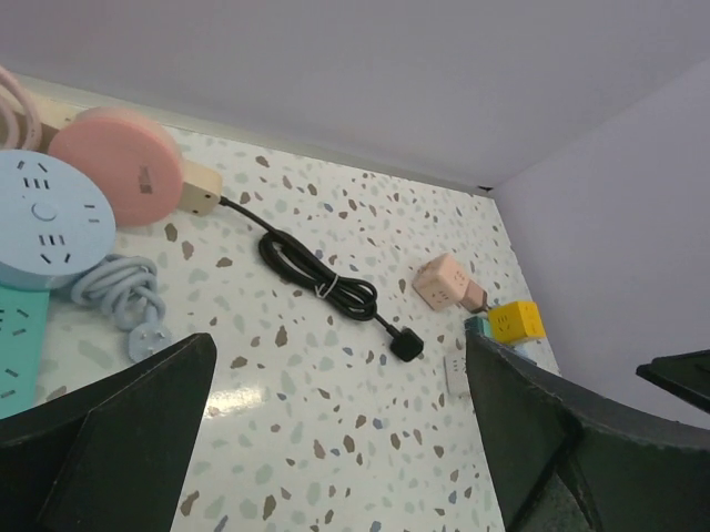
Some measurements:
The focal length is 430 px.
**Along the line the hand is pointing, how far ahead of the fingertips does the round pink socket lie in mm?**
221

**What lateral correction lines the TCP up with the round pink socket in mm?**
180 left

